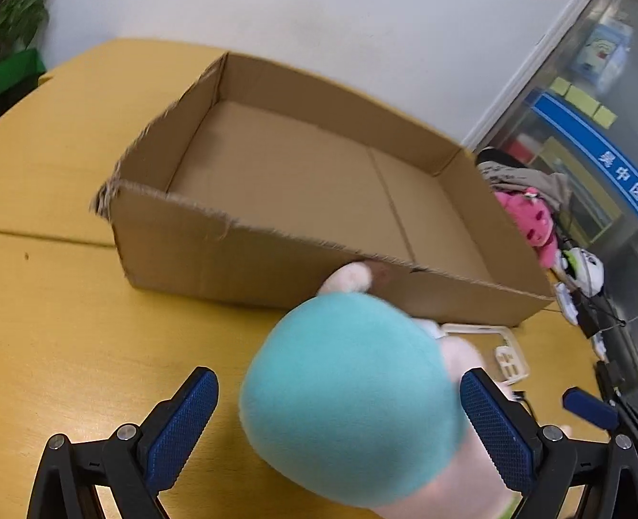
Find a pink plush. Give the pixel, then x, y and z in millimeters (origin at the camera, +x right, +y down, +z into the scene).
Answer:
(533,222), at (475, -94, 527)

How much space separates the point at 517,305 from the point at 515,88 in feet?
3.523

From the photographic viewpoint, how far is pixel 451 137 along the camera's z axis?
1.014m

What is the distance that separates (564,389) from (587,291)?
422mm

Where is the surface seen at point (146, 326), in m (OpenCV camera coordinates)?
(-0.104, 0.037, 0.151)

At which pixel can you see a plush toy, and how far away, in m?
(349, 399), 0.093 m

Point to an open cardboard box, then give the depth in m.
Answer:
(258, 265), 0.152 m

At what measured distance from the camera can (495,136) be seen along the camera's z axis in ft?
3.181

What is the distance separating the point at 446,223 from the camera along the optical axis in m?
0.406

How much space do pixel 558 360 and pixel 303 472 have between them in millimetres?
461

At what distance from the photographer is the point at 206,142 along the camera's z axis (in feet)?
0.905

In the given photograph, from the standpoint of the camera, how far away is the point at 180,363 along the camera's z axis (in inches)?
5.78

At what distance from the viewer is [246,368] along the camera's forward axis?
0.535 ft

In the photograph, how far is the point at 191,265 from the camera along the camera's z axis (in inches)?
5.77

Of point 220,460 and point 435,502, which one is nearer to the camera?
point 435,502

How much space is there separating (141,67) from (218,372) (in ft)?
1.813

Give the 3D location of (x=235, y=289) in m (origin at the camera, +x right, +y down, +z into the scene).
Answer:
(-0.050, 0.018, 0.171)

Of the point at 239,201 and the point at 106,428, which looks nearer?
the point at 106,428

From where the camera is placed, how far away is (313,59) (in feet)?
2.415

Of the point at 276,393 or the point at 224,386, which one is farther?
the point at 224,386
